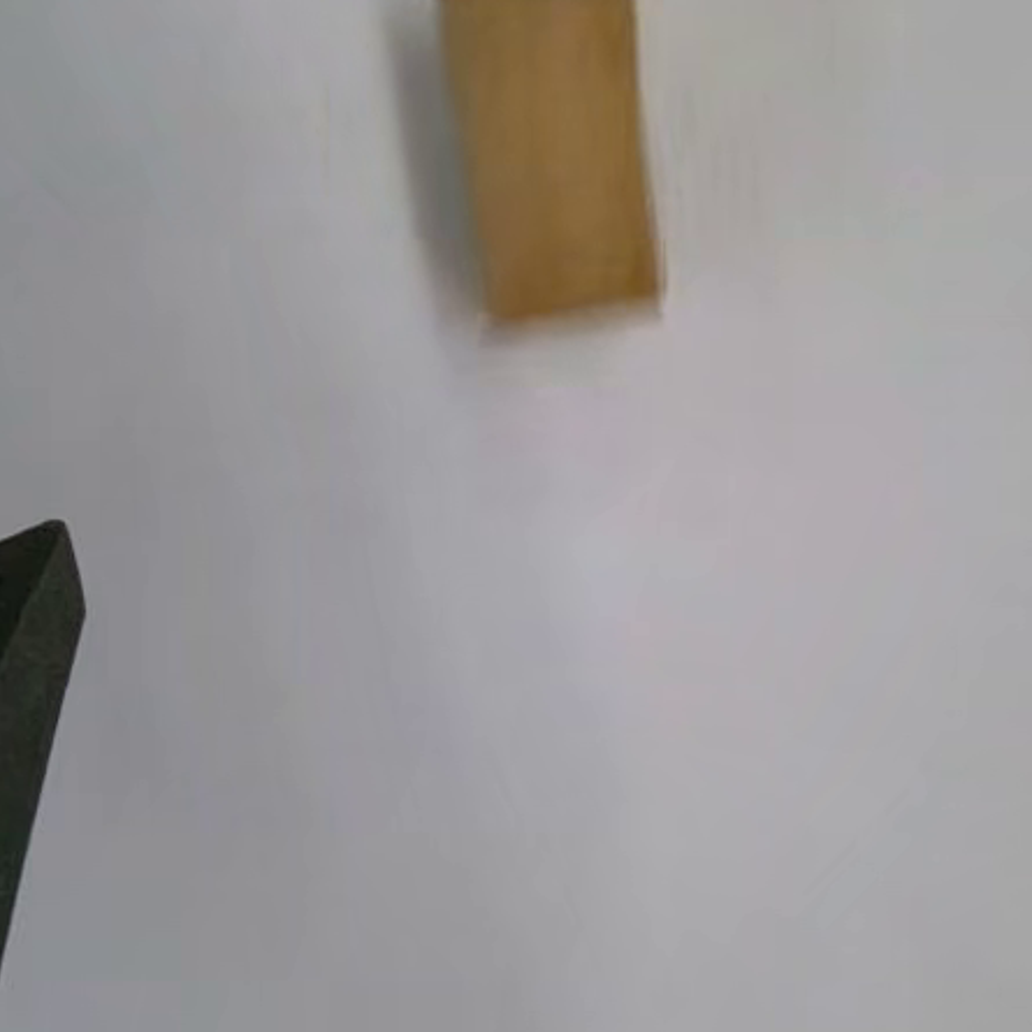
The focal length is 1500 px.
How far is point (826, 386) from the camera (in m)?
0.332
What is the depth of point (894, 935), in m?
0.364
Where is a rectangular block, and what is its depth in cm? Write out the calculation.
Position in the image: (534, 10)
Edge pixels: (459, 144), (641, 122)
Size in pixels = sqrt((641 - 459)^2 + (144 - 122)^2) = 183 px
Physical size ≈ 3.4 cm
Depth = focal length * physical size / size in pixels = 1500 * 3.4 / 183 = 27.9 cm
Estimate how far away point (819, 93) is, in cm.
31.8
